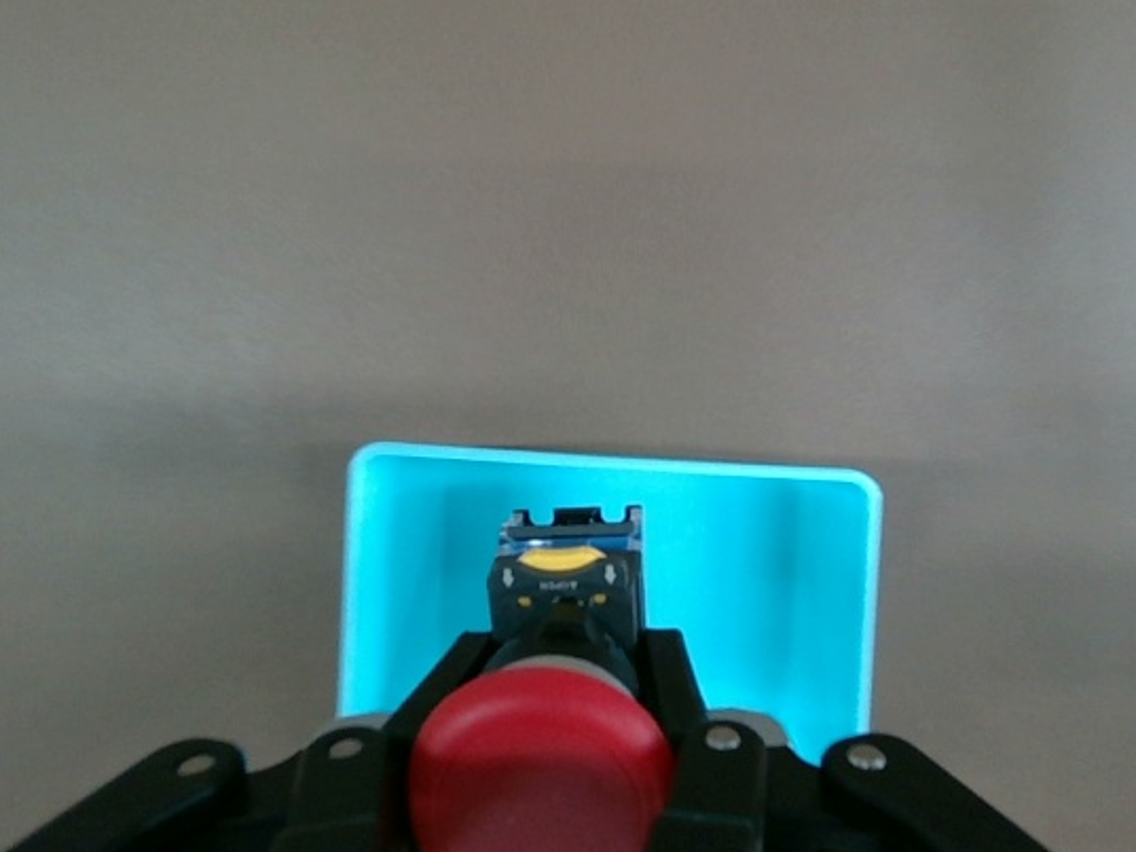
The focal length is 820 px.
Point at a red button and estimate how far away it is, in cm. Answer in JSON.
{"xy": [540, 764], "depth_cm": 11.1}
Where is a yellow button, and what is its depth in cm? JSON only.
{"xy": [551, 559], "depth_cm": 15.3}
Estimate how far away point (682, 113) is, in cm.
29.0
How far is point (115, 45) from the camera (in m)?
0.297
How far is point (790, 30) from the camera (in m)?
0.289
